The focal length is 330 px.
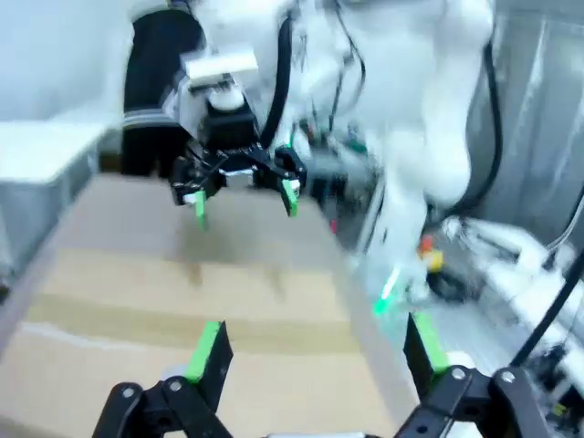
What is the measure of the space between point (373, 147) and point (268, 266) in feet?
5.611

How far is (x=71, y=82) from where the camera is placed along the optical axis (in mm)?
1958

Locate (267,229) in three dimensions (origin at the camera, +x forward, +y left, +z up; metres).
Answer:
(0.709, 0.052, -0.011)

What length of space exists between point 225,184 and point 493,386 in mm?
353

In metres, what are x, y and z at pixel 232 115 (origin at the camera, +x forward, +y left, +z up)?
(0.397, 0.075, 0.137)

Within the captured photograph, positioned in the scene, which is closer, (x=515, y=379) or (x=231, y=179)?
(x=515, y=379)

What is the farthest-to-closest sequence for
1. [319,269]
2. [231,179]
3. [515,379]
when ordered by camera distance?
[319,269]
[231,179]
[515,379]

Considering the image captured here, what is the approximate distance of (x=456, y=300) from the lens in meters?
0.862

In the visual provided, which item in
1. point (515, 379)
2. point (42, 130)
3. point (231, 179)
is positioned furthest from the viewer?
point (42, 130)

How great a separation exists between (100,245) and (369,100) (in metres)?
2.946

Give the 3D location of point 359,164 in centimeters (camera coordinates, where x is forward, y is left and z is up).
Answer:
(181.6, -38.2, 33.4)

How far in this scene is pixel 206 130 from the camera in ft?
1.310

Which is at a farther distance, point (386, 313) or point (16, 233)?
point (16, 233)

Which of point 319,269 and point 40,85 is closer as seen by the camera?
point 319,269

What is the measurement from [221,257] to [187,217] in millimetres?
150

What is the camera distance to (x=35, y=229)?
5.094 feet

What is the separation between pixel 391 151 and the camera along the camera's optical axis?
0.761 metres

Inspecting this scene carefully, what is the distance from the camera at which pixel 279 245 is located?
26.23 inches

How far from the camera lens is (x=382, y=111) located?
304.0cm

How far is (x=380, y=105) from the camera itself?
301.1cm

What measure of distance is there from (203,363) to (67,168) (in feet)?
3.097

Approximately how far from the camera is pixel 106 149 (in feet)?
9.067

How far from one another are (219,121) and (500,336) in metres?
0.879
